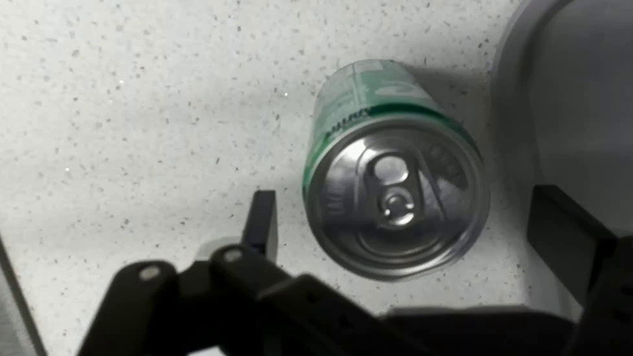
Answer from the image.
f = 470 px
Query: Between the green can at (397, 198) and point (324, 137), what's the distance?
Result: About 28 mm.
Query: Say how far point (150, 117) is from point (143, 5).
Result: About 55 mm.
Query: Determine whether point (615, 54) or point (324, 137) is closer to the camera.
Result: Point (324, 137).
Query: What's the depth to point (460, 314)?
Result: About 94 mm.
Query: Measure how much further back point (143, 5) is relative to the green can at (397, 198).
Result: About 78 mm.
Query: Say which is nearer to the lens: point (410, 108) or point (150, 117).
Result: Point (410, 108).
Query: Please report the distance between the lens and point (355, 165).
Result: About 136 mm.
